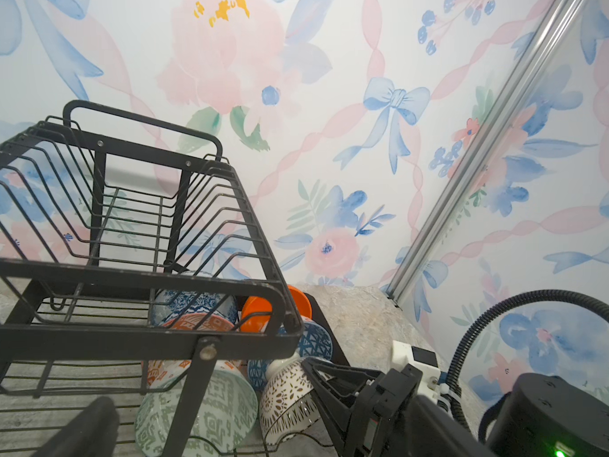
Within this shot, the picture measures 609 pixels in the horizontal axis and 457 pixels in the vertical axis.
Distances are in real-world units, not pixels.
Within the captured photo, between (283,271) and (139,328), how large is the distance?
0.540 meters

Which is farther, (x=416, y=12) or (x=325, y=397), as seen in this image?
(x=416, y=12)

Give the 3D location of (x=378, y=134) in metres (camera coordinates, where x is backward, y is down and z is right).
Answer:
(-0.601, -0.165, 0.135)

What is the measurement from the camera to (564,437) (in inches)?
7.02

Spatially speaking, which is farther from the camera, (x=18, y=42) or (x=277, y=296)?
(x=18, y=42)

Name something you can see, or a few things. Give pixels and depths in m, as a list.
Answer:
- white bowl [288,405]: 0.300 m

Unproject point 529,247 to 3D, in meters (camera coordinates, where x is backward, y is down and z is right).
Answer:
(-0.628, 0.035, 0.414)

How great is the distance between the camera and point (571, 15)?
61.2 centimetres

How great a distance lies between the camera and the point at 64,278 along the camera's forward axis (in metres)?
0.098

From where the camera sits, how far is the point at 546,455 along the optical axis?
18.1 centimetres

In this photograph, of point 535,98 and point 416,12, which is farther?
point 535,98

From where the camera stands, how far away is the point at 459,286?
72.3 centimetres

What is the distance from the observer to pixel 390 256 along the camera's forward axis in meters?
0.787

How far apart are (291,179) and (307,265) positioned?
20.4cm

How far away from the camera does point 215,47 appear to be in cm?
41.1

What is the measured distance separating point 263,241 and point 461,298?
62.8 cm

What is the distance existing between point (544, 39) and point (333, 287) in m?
0.589

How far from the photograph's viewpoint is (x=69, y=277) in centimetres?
9.9
